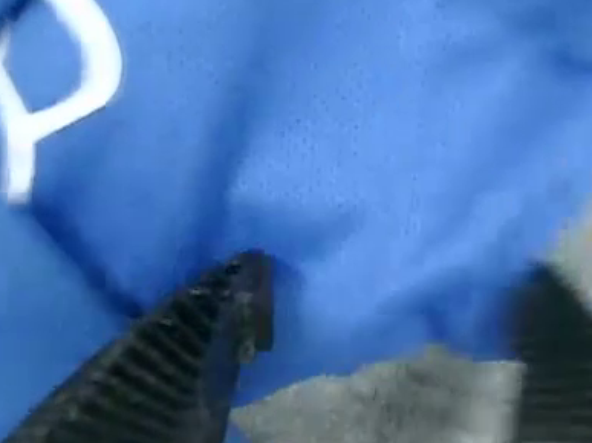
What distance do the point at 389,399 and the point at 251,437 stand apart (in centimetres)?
2.9

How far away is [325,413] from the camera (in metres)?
0.142

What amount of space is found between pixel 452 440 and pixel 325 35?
0.283 feet

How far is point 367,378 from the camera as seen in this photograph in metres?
0.139

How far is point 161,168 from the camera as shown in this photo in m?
0.115

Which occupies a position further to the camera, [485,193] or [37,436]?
[485,193]

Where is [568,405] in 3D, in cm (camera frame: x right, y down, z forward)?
(3.5, 2.4, 9.1)

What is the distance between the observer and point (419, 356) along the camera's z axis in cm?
13.7

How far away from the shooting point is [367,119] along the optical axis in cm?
11.3

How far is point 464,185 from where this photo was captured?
0.114 m

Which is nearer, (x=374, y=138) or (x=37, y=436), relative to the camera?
(x=37, y=436)

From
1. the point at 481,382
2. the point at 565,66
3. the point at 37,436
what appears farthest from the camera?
the point at 481,382

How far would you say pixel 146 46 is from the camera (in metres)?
0.108

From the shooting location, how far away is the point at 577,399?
0.092 m

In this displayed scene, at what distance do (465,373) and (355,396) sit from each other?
22 mm

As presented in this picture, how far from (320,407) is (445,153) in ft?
0.195

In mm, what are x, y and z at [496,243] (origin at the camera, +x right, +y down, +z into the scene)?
(33, 4, 116)

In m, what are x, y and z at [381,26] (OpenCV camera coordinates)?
(0.014, -0.031, 0.108)

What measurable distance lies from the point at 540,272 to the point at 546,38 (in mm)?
39

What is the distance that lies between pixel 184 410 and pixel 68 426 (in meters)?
0.014

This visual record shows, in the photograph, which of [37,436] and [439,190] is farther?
[439,190]

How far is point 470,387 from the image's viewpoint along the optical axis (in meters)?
0.139

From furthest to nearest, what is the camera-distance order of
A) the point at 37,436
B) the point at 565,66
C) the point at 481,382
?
the point at 481,382 > the point at 565,66 > the point at 37,436
